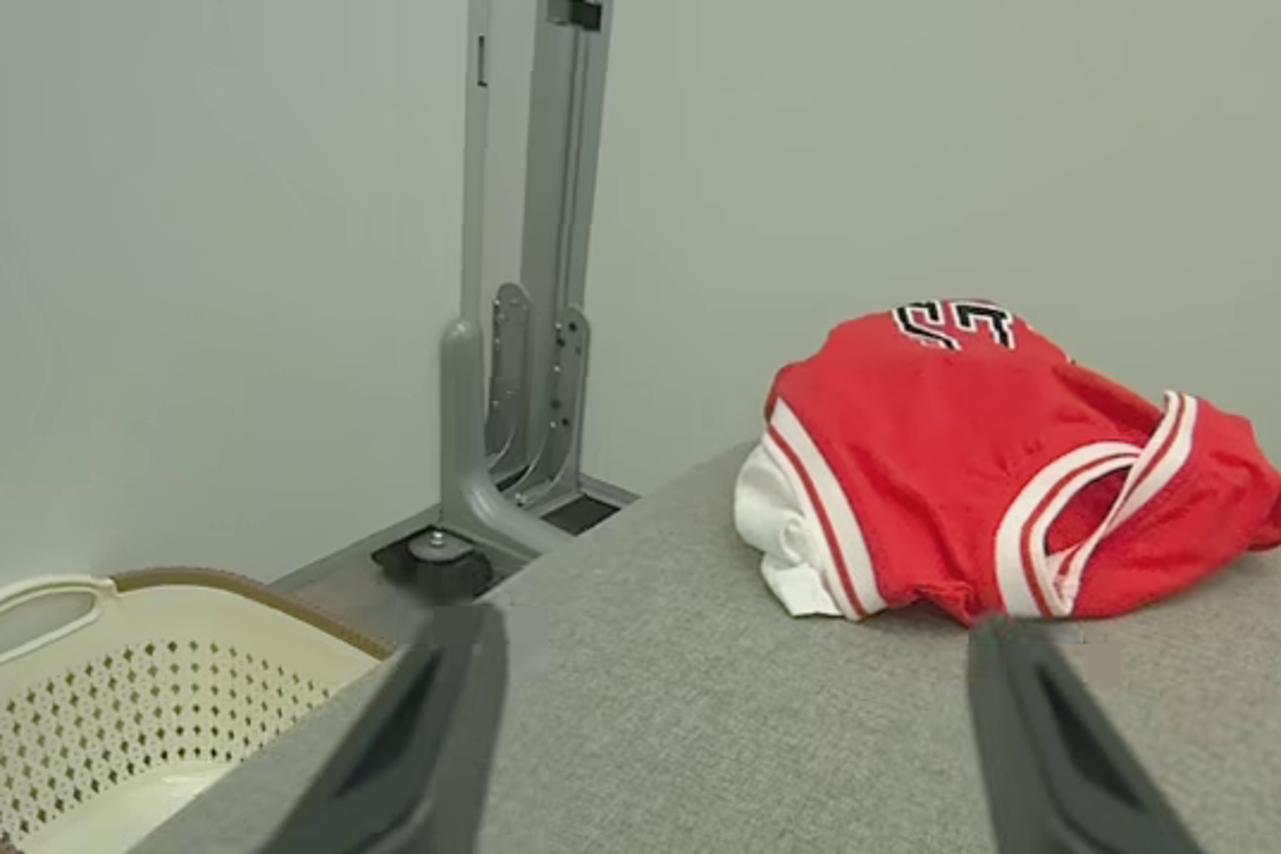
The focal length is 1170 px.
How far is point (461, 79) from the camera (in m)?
0.79
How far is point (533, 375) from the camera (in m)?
0.93
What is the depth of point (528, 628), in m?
0.36
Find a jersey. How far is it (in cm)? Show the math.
Location: (972, 478)
Edges: (747, 461), (1267, 461)
Apparent size = 1267 − 747 = 520 px
Actual size ≈ 19.3 cm
Distance = focal length × actual size ÷ apparent size = 1170 × 19.3 ÷ 520 = 43.4 cm
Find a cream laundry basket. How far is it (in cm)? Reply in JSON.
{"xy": [48, 740], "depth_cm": 64.1}
